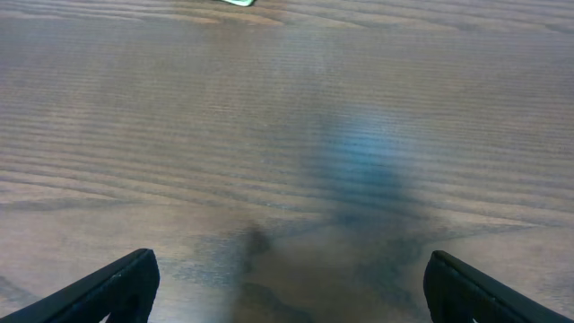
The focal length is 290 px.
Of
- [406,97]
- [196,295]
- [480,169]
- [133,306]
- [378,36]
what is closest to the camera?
[133,306]

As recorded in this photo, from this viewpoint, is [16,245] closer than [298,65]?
Yes

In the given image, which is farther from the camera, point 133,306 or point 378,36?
point 378,36

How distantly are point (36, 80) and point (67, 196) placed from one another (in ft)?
0.41

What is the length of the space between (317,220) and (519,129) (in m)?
0.17

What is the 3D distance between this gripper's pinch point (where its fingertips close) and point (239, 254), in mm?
87

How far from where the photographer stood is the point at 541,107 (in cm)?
22.3

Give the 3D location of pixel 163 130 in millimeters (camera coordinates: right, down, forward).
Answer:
(-94, -24, 218)

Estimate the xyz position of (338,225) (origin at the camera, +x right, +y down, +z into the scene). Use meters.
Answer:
(0.031, 0.040, 0.182)

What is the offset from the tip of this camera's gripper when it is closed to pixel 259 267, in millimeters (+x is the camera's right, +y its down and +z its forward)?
(-17, 29, 76)

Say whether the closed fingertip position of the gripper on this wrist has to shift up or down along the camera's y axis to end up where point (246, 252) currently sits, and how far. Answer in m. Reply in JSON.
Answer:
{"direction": "down", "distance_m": 0.021}

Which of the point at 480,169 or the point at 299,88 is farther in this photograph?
the point at 299,88

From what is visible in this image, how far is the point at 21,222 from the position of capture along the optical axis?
18.6 cm

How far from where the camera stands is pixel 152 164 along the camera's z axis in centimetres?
20.4

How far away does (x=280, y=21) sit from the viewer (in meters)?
0.27

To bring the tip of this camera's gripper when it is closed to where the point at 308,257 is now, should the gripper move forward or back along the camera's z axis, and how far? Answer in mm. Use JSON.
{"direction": "forward", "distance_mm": 78}

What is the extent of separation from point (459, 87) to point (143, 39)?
279mm

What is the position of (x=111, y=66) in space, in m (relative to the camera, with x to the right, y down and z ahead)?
(-0.154, -0.082, 0.250)

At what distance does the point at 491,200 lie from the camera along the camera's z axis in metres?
0.19

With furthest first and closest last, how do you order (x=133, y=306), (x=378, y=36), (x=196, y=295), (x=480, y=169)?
(x=378, y=36) > (x=480, y=169) > (x=196, y=295) > (x=133, y=306)

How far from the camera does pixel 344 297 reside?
6.41 inches

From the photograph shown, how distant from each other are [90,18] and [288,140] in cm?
24.1

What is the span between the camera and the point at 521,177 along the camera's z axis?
196 millimetres

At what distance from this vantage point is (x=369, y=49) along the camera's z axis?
255mm

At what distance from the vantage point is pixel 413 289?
164 mm

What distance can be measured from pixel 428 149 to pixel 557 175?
8.6 cm

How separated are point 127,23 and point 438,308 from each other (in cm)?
32.8
